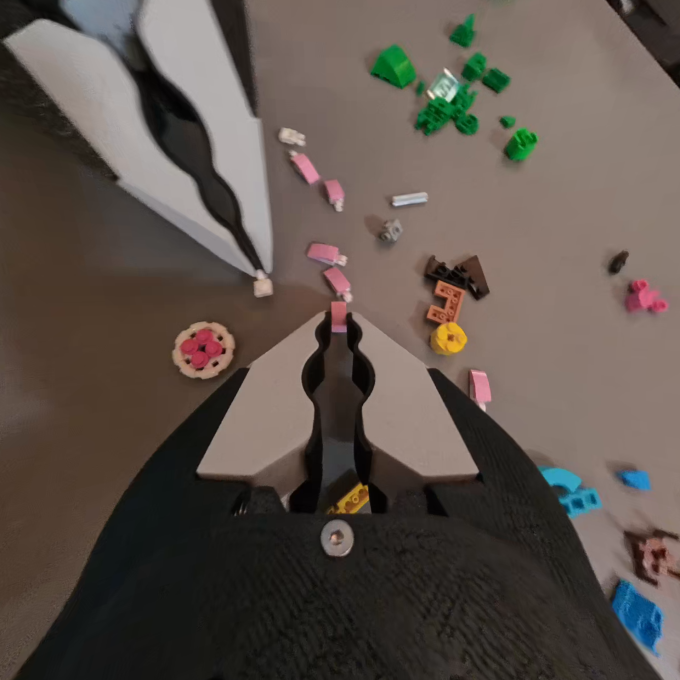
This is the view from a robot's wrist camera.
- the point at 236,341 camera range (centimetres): 14.9
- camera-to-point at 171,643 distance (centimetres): 3.9
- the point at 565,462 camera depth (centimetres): 14.8
